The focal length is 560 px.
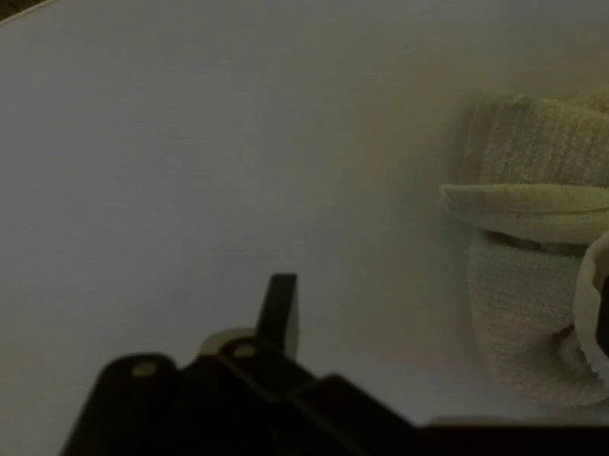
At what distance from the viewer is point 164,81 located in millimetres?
308

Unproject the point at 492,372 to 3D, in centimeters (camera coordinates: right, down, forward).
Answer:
(9.9, 7.6, 29.2)

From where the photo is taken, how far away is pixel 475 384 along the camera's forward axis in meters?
0.317

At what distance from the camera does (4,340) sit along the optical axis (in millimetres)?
353

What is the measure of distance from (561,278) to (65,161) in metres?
0.269

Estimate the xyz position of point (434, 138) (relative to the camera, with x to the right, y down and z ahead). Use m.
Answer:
(0.069, -0.048, 0.294)

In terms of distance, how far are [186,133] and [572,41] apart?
20.8cm

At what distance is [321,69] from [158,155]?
102 millimetres

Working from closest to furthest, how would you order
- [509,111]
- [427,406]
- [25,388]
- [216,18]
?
[509,111], [216,18], [427,406], [25,388]

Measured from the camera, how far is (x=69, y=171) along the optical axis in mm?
326

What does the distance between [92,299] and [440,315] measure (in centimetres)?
20.1

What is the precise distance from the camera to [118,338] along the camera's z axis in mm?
342

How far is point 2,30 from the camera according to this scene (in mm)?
315

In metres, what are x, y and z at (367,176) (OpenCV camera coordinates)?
(0.035, -0.028, 0.303)

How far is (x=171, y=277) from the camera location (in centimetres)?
33.0

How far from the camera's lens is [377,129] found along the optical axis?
0.976 ft

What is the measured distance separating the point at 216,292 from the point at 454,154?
0.506 feet

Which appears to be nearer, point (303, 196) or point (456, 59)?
point (456, 59)

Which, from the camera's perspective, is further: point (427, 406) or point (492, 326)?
point (427, 406)

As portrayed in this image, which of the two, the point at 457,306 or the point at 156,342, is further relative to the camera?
the point at 156,342

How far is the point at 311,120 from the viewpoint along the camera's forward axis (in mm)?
301

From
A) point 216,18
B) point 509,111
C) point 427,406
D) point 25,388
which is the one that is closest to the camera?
point 509,111

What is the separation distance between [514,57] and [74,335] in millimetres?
293
